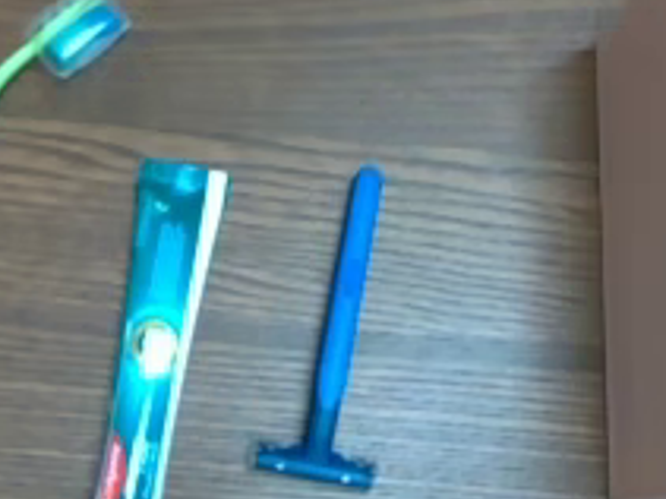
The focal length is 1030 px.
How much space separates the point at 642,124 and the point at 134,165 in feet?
0.606

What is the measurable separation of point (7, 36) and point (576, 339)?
24.4cm

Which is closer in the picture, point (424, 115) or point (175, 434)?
point (175, 434)

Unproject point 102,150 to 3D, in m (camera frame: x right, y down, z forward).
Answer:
(-0.085, -0.038, 0.383)

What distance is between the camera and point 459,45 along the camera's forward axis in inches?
16.13

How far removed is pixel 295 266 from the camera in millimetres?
378

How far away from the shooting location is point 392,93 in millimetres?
401

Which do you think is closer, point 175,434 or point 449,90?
point 175,434

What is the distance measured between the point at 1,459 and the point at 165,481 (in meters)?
0.054

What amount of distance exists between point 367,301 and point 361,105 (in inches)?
3.06

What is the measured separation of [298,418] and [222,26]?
0.507ft

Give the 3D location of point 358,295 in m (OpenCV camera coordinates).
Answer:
(0.009, 0.015, 0.362)

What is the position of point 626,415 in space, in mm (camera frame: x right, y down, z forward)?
(101, 56, 355)

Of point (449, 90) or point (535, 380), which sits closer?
point (535, 380)

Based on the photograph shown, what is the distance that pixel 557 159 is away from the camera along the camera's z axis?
400 millimetres

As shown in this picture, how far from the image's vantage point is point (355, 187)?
38.5 centimetres

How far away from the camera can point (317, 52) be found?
403mm

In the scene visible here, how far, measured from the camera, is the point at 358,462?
359mm

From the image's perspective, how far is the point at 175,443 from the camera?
357 mm

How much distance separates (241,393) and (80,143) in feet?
0.362

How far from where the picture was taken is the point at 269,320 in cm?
37.2
